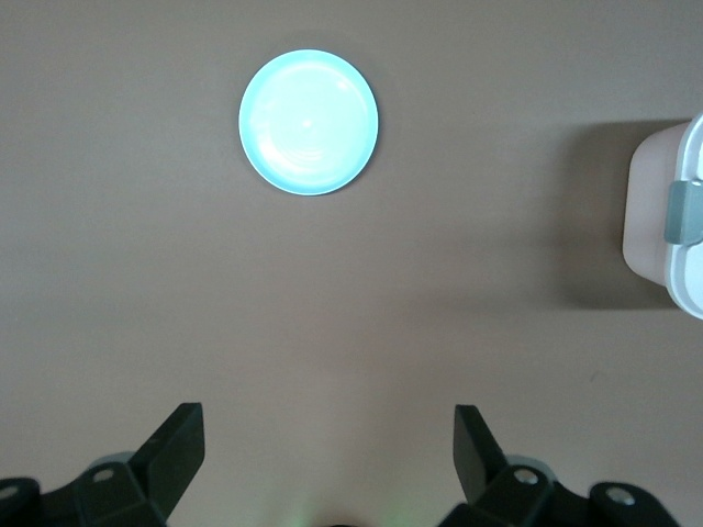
The light blue plate measures 187 millimeters across.
Between the white lidded box and the light blue plate, the one lying at greater depth is the light blue plate.
The segment joining the light blue plate at pixel [309, 122] and the white lidded box at pixel [670, 219] has a length of 439 millimeters.
